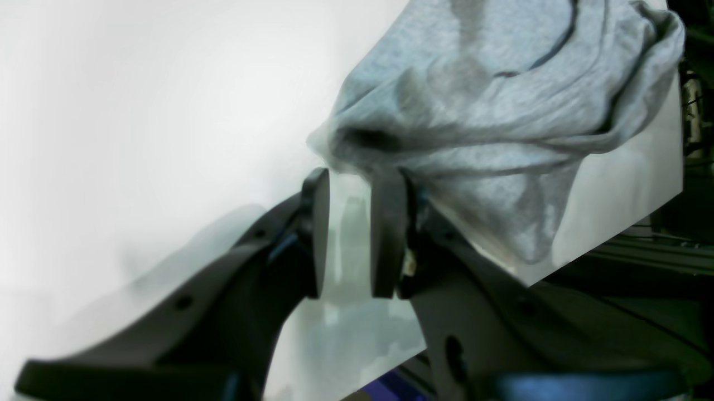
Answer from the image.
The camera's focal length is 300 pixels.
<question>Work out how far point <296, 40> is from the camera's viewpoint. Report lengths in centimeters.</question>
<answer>roughly 15.6 centimeters</answer>
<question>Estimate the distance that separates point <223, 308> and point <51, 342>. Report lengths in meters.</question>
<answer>roughly 0.118 meters</answer>
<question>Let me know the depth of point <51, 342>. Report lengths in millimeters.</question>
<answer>roughly 119 millimeters</answer>
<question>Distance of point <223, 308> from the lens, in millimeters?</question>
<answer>roughly 61 millimeters</answer>
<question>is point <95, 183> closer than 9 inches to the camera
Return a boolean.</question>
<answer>true</answer>
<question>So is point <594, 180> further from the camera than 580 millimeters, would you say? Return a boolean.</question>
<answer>false</answer>
